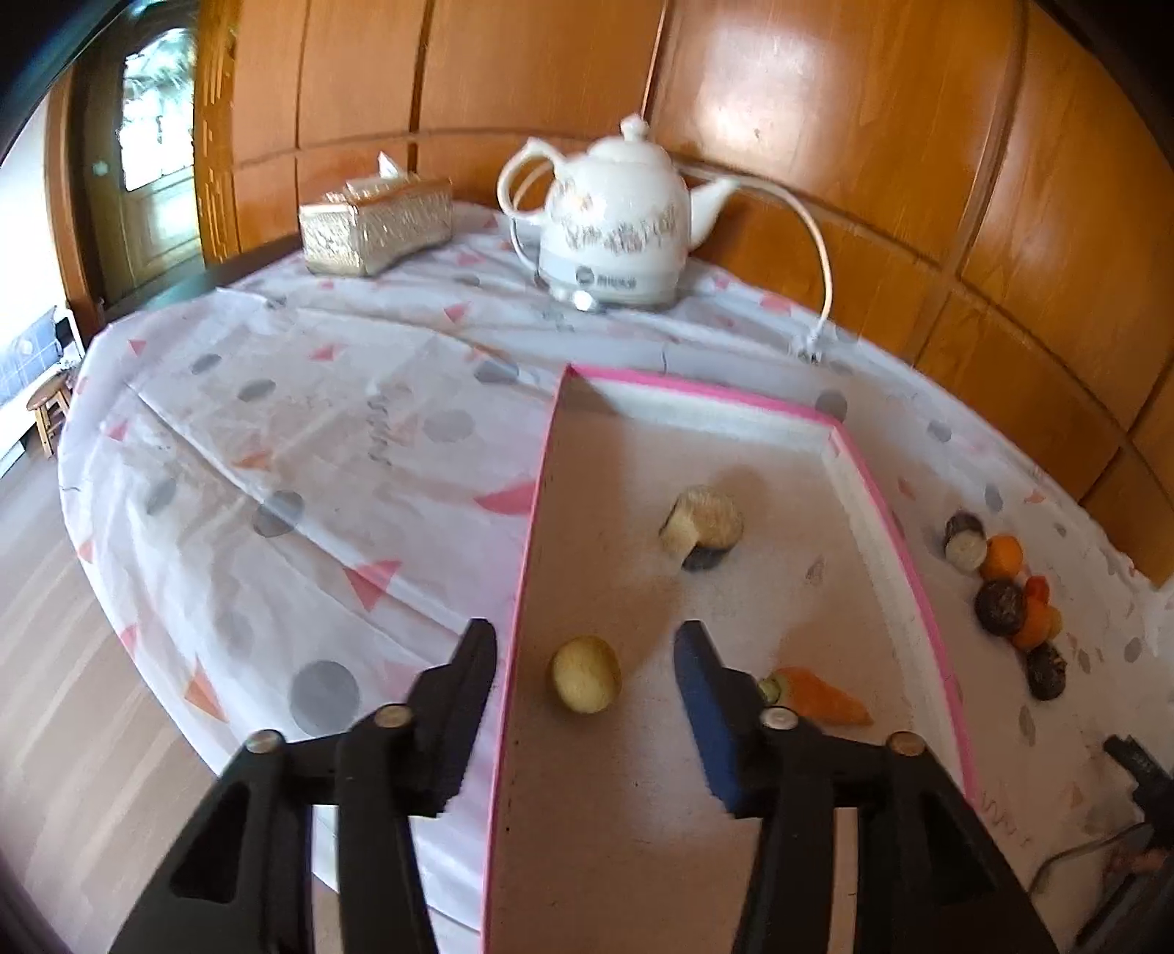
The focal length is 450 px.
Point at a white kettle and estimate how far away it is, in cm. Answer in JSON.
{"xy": [617, 221], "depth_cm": 33.4}
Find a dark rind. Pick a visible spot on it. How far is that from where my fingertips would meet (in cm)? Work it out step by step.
Where the fingertips would meet: at (582, 627), depth ~ 13.1 cm
Dark rind: at (701, 529), depth ~ 18.8 cm
Ahead = object depth - fingertip depth = 18.8 - 13.1 = 5.7 cm
Right of the fingertips ~ 5.1 cm
Down from the fingertips ~ -2.7 cm
Straight-line distance = sqrt(ahead**2 + right**2 + down**2) = sqrt(5.7**2 + 5.1**2 + (-2.7)**2) = 8.1 cm
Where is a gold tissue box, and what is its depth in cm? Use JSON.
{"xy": [375, 224], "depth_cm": 37.8}
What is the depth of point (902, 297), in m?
0.37
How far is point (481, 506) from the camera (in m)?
0.21
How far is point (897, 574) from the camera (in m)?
0.19
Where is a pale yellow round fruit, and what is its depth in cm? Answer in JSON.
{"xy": [585, 674], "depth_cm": 14.1}
